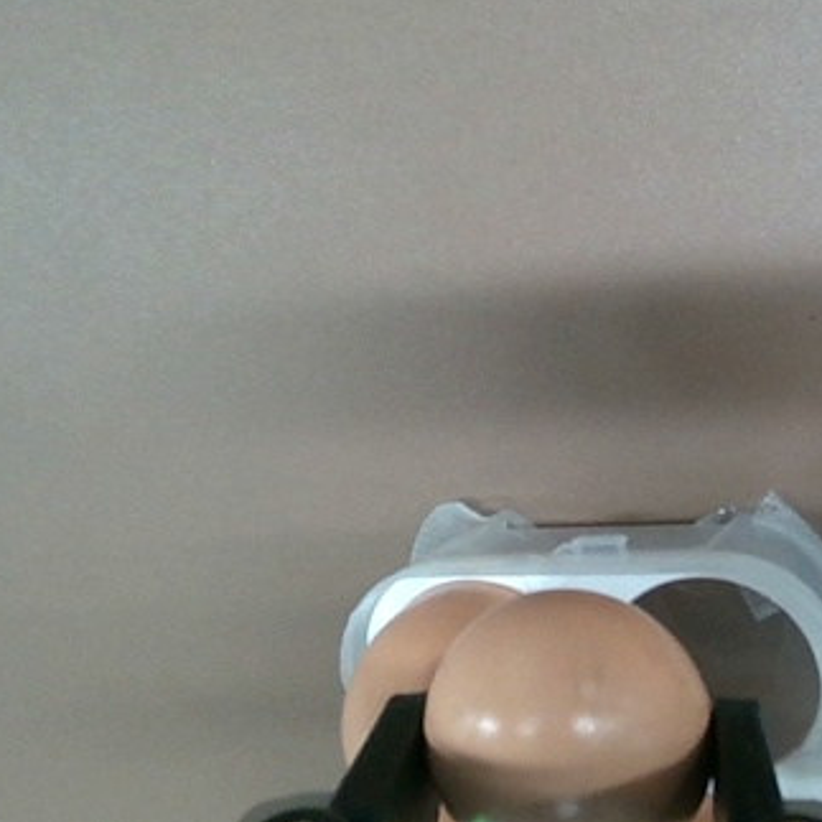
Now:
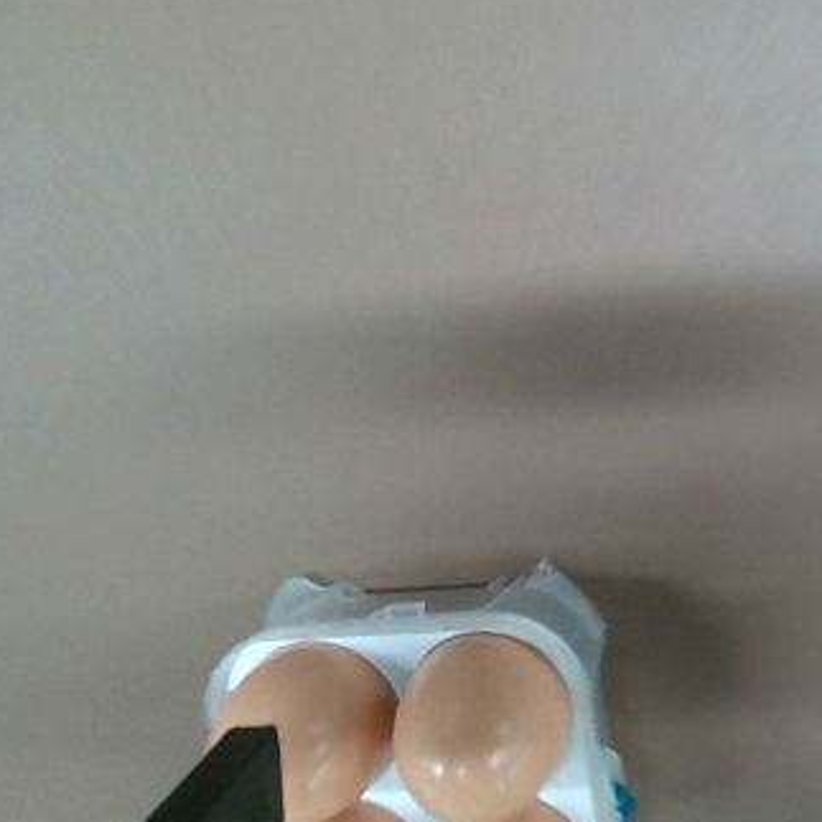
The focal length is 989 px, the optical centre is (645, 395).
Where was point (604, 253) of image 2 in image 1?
out of view
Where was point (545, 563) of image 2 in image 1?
[774, 497]
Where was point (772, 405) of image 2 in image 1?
out of view
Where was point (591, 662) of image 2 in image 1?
out of view
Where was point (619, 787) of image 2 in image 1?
out of view
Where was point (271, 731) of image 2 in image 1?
on the gripper
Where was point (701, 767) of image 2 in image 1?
out of view
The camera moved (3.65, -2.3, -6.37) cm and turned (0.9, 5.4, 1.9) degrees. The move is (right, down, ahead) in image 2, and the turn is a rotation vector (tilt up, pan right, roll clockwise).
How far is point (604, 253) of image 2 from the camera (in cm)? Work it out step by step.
Same point in image 1: out of view, so can't triangulate
Estimated depth ~ 26.0 cm
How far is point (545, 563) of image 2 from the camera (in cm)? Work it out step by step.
Same point in image 1: (774, 497)
Lens distortion: small
With the camera's turn undone = (774, 497) rotated by (-0.9, -5.4, -1.9) degrees = (684, 509)
Shift in x = 684 - 545 = 139 px
Pixels from centre = 684 - 645 = 39 px
Depth = (focal length * move right - pixels from centre * move ahead) / shift = (989 * 3.65 - 39 * (-6.37)) / 139 = (3609.85 - (-248.43)) / 139 = 3858.28 / 139 = 27.8 cm
